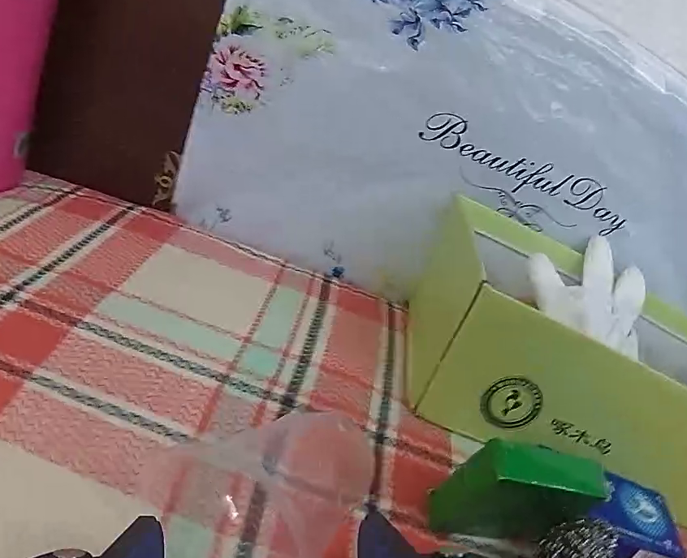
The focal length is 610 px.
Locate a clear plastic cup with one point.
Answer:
(288, 474)

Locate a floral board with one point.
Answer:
(434,125)

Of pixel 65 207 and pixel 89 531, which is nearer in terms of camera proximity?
pixel 89 531

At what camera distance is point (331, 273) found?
46.9cm

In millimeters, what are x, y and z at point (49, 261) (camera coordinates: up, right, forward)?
(15, -169, 323)

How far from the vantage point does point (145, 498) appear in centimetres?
21.1

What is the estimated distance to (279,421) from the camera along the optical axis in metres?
0.278

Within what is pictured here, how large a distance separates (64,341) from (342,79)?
0.836ft

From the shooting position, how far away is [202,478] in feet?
0.759

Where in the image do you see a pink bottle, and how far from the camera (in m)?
(2,60), 0.348 m

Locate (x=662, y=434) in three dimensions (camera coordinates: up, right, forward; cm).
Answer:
(-8.2, 19.1, 31.3)

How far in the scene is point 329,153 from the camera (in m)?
0.428

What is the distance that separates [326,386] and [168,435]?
0.329 feet

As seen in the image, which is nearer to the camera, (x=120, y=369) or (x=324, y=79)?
(x=120, y=369)

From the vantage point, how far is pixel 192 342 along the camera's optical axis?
30.8cm

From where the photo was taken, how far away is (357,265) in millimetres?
463

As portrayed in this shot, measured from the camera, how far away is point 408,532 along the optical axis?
25.0cm

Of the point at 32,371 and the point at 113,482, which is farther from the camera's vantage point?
the point at 32,371

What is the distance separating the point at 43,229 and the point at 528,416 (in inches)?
12.41

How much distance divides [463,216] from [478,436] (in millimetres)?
146
